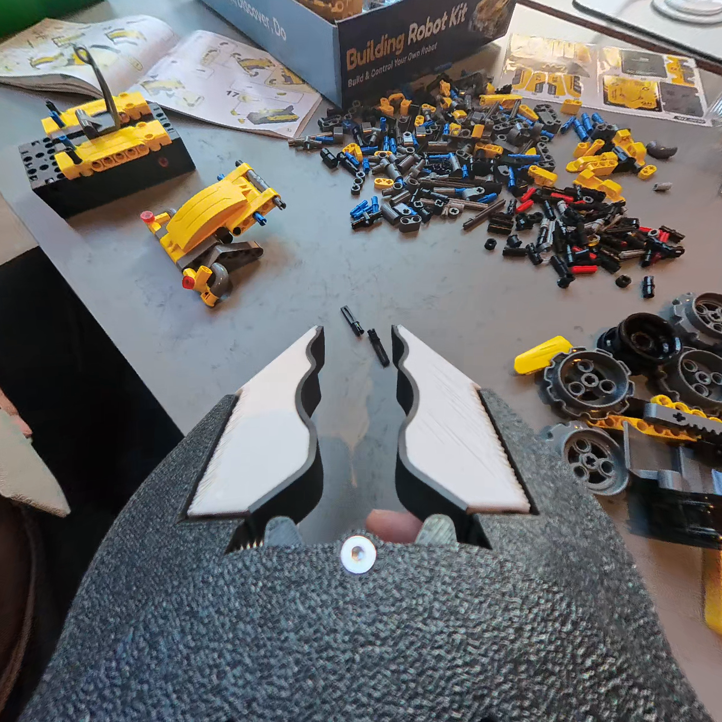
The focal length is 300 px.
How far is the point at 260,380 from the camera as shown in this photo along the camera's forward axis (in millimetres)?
99

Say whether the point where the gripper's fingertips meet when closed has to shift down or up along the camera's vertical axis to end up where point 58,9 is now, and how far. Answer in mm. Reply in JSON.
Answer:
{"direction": "up", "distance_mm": 401}

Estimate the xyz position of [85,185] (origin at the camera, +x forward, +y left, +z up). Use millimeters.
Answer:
(218, 199, 126)

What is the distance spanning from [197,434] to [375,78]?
1.132 feet

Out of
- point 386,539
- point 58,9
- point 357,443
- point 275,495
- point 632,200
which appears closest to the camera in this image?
point 275,495

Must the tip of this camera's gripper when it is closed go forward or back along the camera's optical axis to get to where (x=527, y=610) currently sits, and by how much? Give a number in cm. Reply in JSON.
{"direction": "back", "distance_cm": 10.7}

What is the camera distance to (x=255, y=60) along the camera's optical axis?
31.3cm

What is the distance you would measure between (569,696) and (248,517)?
0.182ft

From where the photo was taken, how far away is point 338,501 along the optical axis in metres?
0.15

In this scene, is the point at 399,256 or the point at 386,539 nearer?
the point at 386,539

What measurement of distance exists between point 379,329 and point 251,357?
80 mm

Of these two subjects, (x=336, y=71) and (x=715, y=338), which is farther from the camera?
(x=336, y=71)

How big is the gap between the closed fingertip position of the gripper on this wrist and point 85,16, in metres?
0.56

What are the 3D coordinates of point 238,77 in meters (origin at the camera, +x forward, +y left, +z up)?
(0.300, 0.121, 0.281)

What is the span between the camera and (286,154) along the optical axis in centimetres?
25.9

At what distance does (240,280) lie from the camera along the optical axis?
8.07 inches

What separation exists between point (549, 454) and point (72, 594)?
0.32 m

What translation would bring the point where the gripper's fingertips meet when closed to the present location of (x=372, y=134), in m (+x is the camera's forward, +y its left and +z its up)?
(0.100, -0.010, 0.175)

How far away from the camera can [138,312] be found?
0.19 meters

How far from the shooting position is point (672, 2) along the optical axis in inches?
13.90

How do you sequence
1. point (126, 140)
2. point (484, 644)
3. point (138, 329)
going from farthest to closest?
point (126, 140) > point (138, 329) > point (484, 644)

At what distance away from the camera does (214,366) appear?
0.588ft

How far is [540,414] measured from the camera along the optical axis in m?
0.17

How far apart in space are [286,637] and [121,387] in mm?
377

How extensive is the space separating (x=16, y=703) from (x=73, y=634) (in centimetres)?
26.4

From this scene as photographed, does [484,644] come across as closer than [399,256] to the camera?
Yes

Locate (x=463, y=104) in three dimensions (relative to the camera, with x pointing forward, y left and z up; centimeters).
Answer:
(27.2, -9.2, 23.0)
